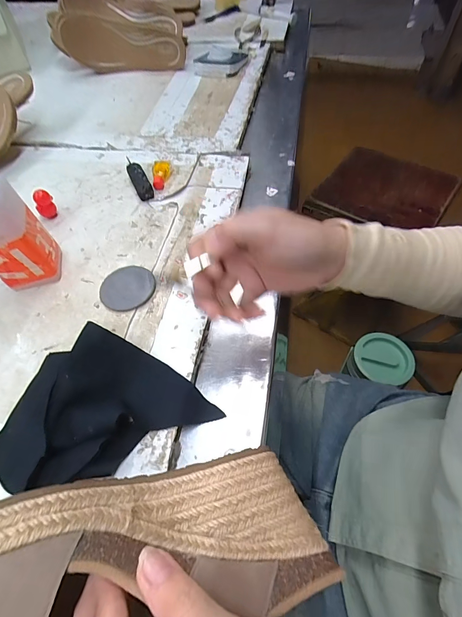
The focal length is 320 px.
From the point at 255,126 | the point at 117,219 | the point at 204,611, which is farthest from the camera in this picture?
the point at 255,126

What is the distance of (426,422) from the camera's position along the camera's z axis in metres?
0.322

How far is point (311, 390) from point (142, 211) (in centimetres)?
33.7

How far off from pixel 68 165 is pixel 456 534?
1.939 ft

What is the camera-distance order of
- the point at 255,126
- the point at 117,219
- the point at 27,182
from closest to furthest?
the point at 117,219
the point at 27,182
the point at 255,126

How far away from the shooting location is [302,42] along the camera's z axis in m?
0.740

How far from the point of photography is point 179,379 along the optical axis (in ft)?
0.946

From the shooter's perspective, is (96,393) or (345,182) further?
(345,182)

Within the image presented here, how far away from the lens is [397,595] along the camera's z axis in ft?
0.865

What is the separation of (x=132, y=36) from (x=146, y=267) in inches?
20.49

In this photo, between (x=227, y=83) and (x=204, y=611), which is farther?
(x=227, y=83)

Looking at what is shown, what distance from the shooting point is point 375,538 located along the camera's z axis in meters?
0.282

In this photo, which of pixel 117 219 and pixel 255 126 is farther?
pixel 255 126

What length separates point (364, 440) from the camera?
35.0cm

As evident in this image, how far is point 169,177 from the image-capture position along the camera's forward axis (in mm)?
450

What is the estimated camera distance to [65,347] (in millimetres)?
312

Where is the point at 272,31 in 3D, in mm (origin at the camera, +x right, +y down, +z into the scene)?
(97, -644, 748)

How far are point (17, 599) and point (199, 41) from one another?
0.909 meters

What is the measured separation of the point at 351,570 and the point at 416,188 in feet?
2.694

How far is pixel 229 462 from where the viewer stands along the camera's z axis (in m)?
0.223

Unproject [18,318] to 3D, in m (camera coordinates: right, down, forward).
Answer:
(-0.221, 0.010, 0.337)

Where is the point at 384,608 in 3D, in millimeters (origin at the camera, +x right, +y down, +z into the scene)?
(125, 245, 266)

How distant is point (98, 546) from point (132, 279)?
0.243m
